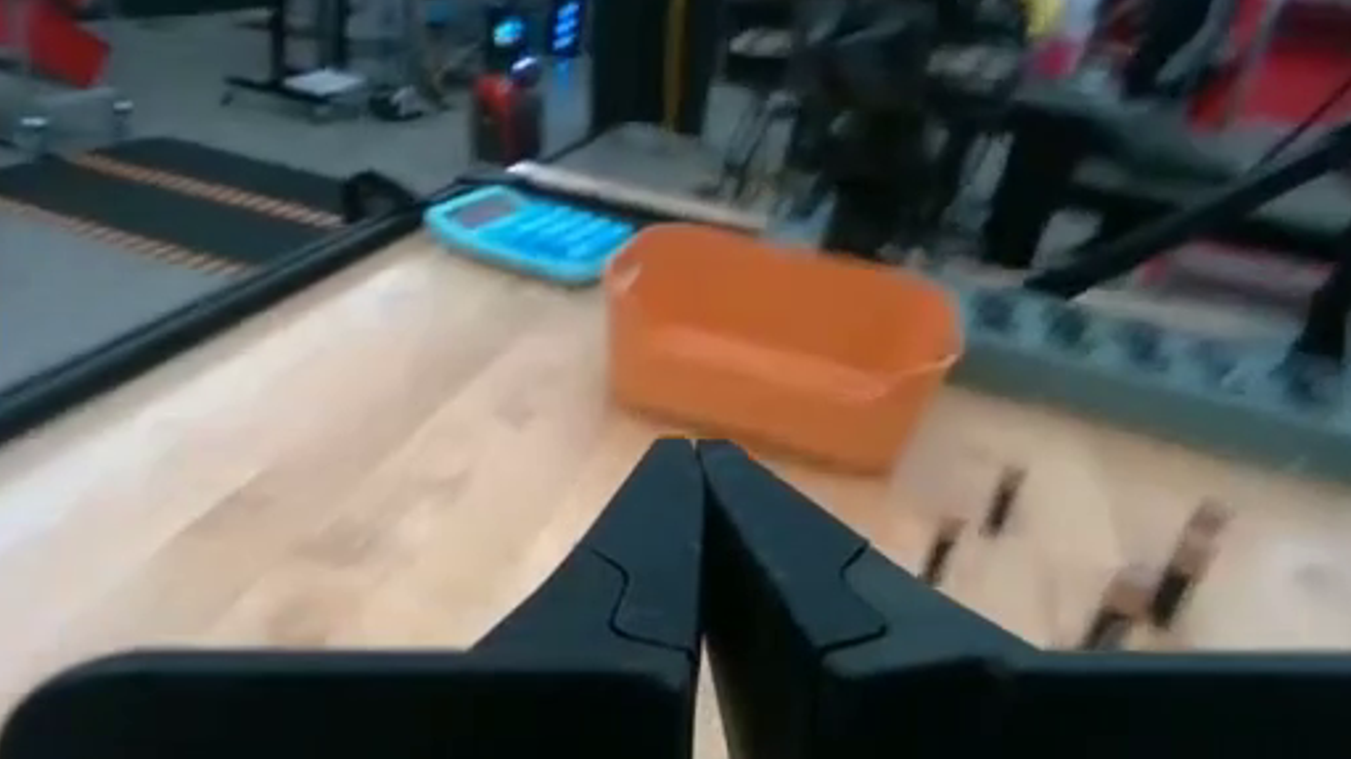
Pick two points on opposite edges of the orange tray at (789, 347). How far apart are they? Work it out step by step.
True size ≈ 18.6 cm
Edge pixels: (605, 294), (936, 388)
Apparent size = √((936 − 605)² + (388 − 294)²) = 344 px
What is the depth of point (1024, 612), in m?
0.402
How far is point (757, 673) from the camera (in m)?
0.074
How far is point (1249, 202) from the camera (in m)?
0.626
